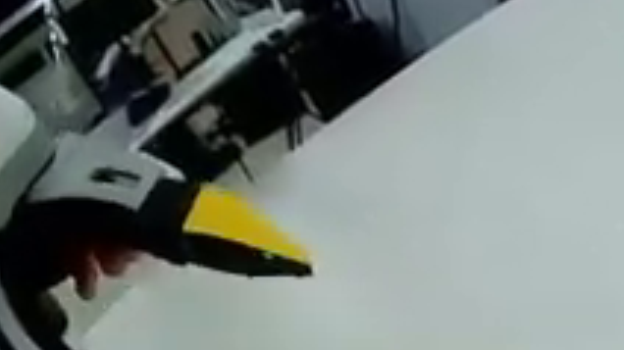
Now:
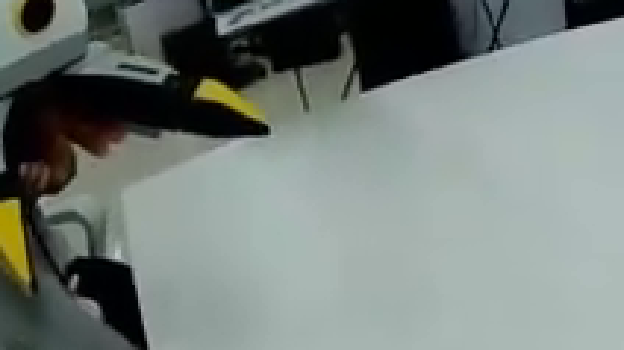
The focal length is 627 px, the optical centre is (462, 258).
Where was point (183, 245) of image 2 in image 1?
out of view
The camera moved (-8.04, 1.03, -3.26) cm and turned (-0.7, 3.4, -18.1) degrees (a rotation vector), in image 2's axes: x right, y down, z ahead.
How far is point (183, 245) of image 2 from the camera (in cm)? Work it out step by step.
Same point in image 1: out of view, so can't triangulate
Depth ≈ 43.8 cm
